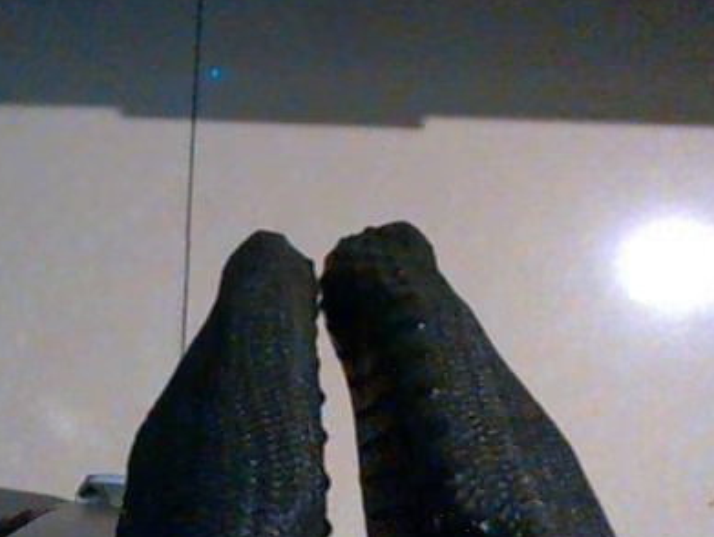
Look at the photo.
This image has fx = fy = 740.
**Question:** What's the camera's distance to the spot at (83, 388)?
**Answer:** Close to 0.605 m.

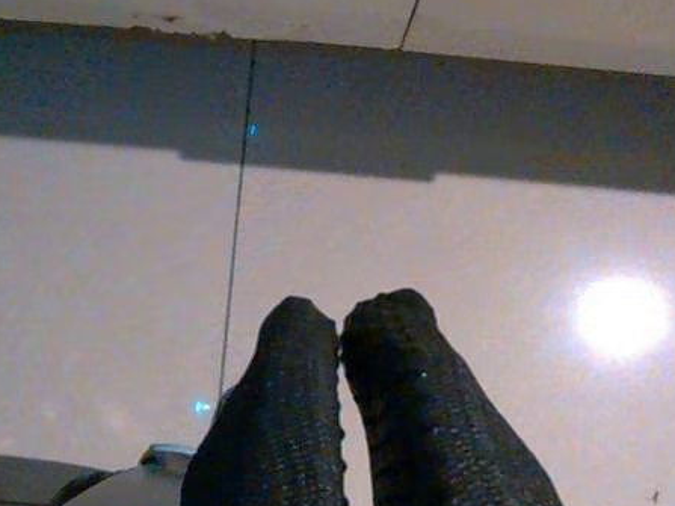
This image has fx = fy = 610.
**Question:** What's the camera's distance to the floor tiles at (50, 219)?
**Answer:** Close to 0.625 m.

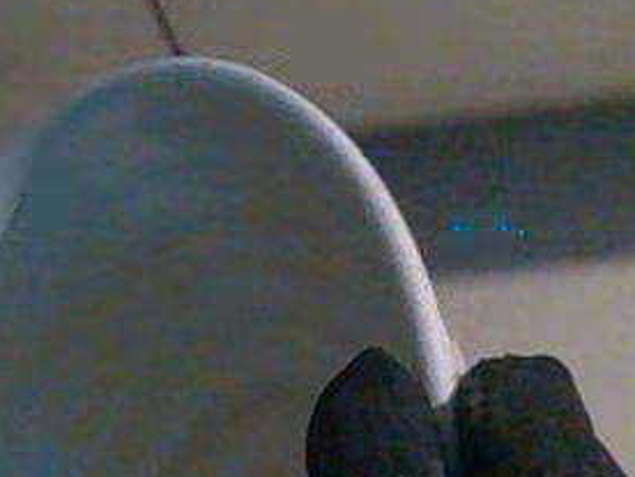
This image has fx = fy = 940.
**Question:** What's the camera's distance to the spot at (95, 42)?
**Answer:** Close to 0.589 m.

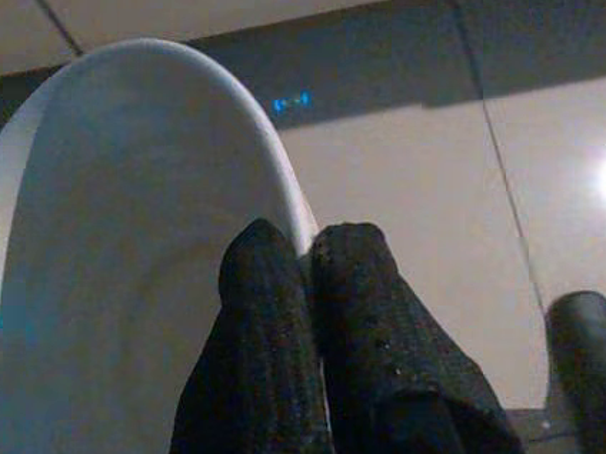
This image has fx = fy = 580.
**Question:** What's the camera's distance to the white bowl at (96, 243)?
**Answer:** Close to 0.188 m.

